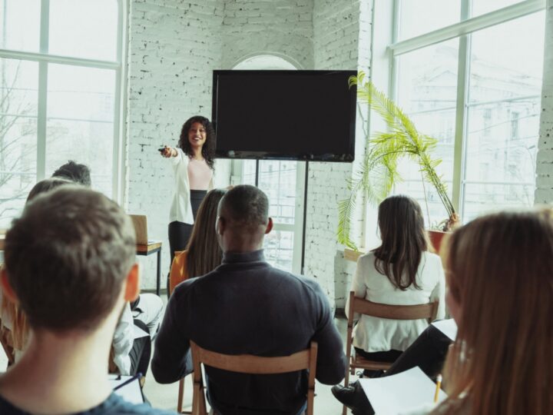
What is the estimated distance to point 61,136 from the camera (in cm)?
549

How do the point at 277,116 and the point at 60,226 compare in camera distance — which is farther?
the point at 277,116

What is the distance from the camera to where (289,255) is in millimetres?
6062

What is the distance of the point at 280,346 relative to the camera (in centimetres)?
163

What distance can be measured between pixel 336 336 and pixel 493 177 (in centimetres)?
263

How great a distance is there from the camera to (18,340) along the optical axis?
1.84m

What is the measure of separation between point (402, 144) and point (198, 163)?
173cm

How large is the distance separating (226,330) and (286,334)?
19cm

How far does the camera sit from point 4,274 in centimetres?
80

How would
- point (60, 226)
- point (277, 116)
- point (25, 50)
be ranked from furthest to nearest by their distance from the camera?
point (25, 50), point (277, 116), point (60, 226)

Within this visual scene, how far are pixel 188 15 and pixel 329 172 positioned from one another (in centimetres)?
229

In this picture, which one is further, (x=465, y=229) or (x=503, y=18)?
(x=503, y=18)

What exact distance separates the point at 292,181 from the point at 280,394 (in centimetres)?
440

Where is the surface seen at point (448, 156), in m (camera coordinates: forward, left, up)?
(4.29, -1.41, 0.42)

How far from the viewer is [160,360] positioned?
1774mm

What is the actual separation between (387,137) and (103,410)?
144 inches

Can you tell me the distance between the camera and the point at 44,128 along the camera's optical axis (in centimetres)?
542

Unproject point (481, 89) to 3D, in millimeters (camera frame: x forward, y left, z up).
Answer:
(3992, -1572, 905)

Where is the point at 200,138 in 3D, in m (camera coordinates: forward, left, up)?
(4.52, 0.66, 0.60)

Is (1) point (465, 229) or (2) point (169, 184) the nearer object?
(1) point (465, 229)

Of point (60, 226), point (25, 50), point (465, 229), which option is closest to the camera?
point (60, 226)

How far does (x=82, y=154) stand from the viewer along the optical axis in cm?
559

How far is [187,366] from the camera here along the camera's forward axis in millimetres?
2162
